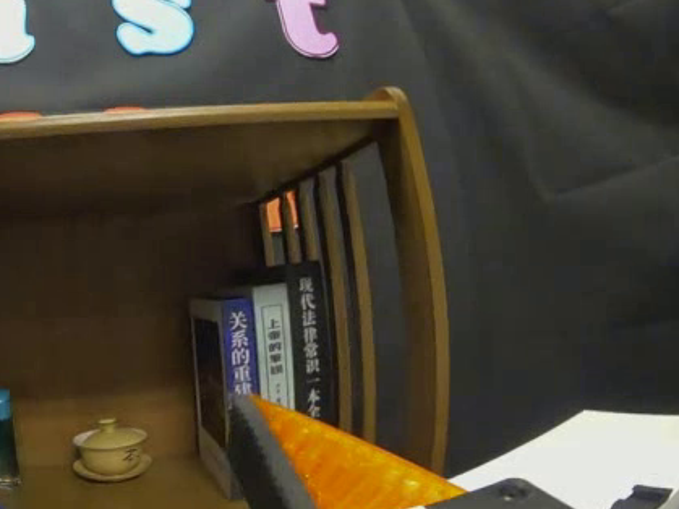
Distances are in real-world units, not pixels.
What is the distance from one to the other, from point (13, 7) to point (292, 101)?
0.76m

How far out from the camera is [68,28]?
1039 mm

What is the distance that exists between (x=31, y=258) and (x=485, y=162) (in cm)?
126.1

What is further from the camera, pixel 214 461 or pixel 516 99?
pixel 516 99

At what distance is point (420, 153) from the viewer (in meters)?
0.42

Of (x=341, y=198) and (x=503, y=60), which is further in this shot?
(x=503, y=60)

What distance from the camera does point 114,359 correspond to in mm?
644

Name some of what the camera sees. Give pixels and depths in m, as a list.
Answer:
- cabinet [39, 354]: 0.600 m
- lidded teacup [109, 448]: 0.539 m

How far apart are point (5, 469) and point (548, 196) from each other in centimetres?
131.7

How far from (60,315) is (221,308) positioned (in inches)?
10.33

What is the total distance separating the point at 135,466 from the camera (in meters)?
0.57

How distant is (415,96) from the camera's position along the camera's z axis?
1505mm

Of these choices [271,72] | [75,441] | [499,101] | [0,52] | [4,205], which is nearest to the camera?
[4,205]

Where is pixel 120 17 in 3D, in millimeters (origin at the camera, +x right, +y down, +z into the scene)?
(-497, -679, 1109)

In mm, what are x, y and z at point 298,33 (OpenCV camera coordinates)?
(-69, -685, 1356)

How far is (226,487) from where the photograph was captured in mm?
537

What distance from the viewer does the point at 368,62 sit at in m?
1.44

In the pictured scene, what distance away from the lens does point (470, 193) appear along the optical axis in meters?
1.54
